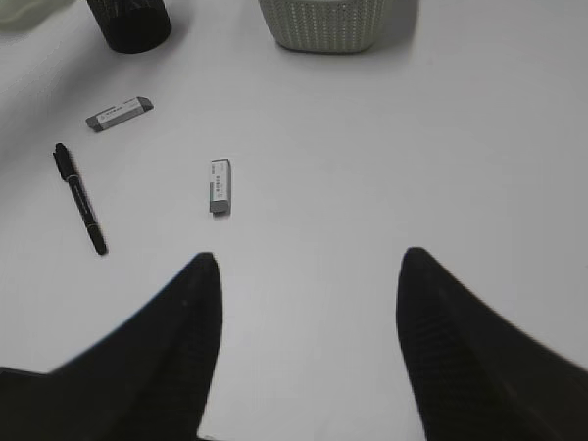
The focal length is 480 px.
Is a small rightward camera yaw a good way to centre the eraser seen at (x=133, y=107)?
no

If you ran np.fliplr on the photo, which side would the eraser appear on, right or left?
right

